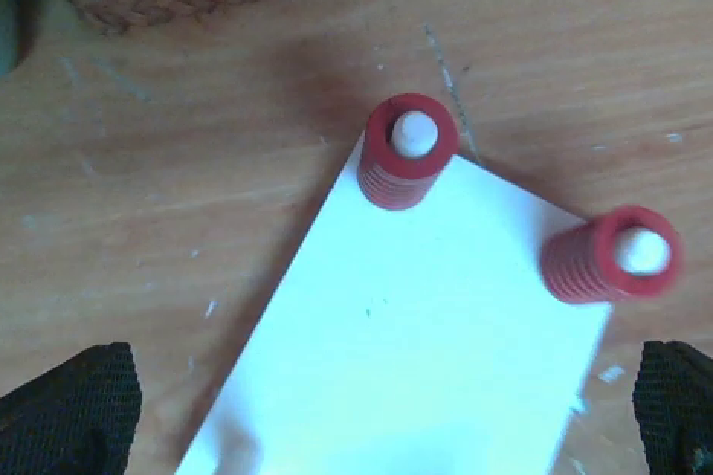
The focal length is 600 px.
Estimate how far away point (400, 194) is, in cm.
21.2
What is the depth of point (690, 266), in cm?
25.9
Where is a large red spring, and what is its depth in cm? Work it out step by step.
Pixel: (393, 180)
Endpoints: (367, 124), (438, 175)
Size in the image = sqrt((438 - 367)^2 + (175 - 124)^2) = 87 px
Real size ≈ 2.8 cm
Distance = focal length * real size / size in the image = 600 * 2.8 / 87 = 19.3 cm
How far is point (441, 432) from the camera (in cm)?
21.7
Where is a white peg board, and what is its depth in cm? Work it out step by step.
Pixel: (403, 384)
Endpoints: (268, 306), (555, 453)
Size in the image = sqrt((555 - 268)^2 + (453 - 306)^2) = 322 px
Real size ≈ 12.0 cm
Distance = focal length * real size / size in the image = 600 * 12.0 / 322 = 22.4 cm
